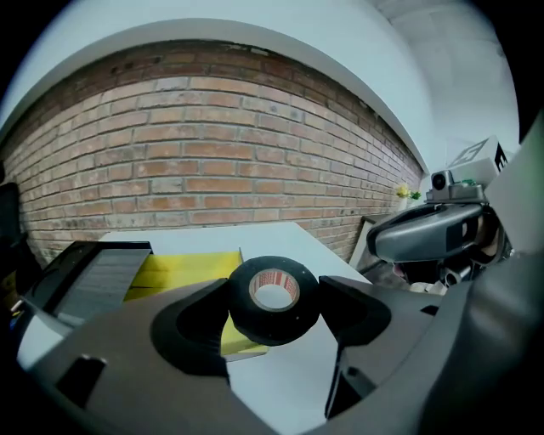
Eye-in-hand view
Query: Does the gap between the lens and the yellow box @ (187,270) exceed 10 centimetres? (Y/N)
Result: Y.
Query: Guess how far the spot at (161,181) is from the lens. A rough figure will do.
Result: 33 centimetres.
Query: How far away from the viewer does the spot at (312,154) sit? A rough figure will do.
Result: 50 centimetres.
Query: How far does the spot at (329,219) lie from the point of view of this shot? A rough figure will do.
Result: 67 centimetres.
